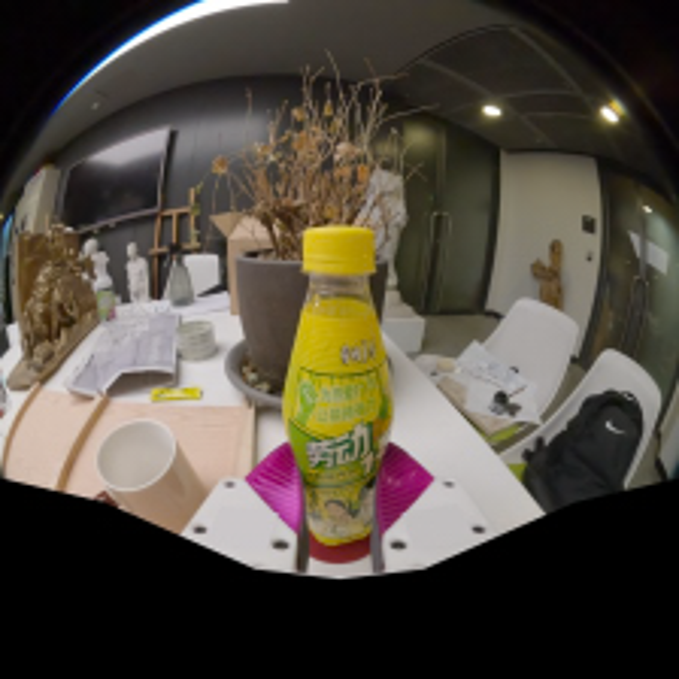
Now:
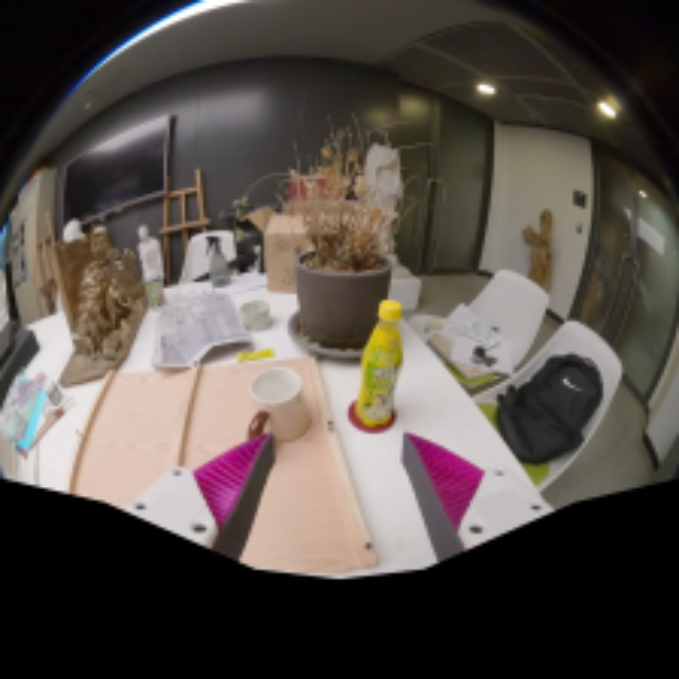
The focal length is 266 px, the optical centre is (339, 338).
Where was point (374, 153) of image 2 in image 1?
[377, 176]
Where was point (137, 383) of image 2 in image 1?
[52, 403]
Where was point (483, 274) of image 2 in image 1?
[490, 314]
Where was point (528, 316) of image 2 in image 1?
[554, 351]
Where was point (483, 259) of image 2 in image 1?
[489, 298]
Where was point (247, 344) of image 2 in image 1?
[168, 376]
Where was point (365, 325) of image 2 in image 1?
hidden
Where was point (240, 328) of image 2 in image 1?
[171, 355]
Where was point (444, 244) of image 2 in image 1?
[449, 282]
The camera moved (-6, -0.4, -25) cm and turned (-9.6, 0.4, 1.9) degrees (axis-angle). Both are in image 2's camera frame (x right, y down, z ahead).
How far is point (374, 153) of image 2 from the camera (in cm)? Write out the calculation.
In image 1: (377, 176)
Lens distortion: too large to triangulate
Depth ~ 184.0 cm
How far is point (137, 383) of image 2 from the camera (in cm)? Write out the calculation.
In image 1: (52, 403)
Lens distortion: too large to triangulate
Depth ~ 49.3 cm
